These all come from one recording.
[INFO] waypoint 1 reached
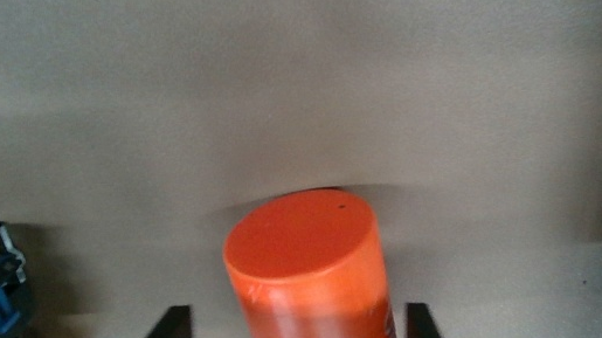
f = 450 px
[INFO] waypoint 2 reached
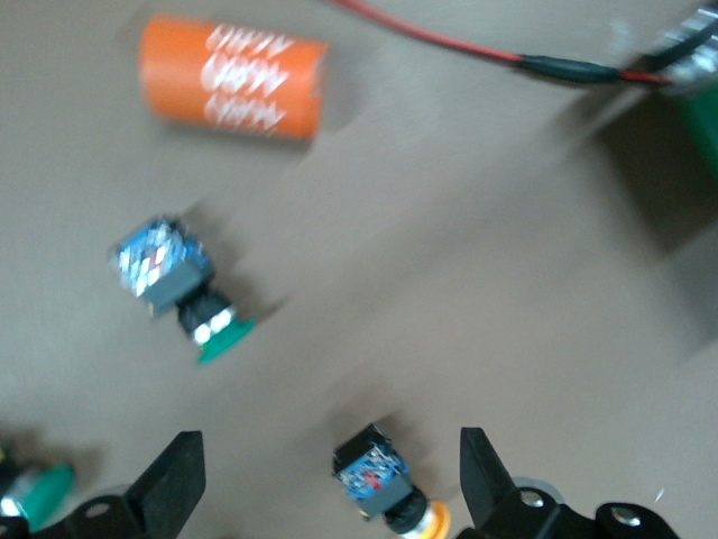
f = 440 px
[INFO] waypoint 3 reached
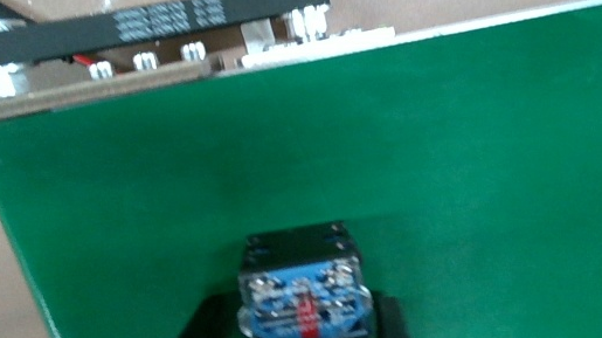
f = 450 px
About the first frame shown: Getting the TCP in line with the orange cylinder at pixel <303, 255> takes 0.4cm to the right and 3.7cm up.
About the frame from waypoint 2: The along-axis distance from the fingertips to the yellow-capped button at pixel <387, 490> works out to 8.9cm.
